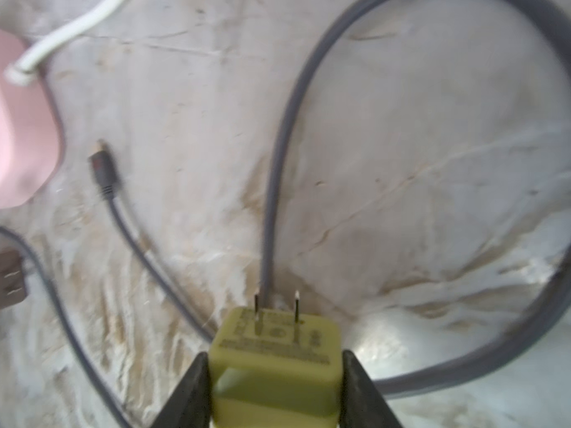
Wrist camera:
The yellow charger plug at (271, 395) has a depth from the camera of 0.077 m.
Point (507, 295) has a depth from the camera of 0.098 m.
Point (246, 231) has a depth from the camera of 0.135 m.
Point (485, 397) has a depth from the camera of 0.106 m.
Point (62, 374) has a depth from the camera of 0.224 m.
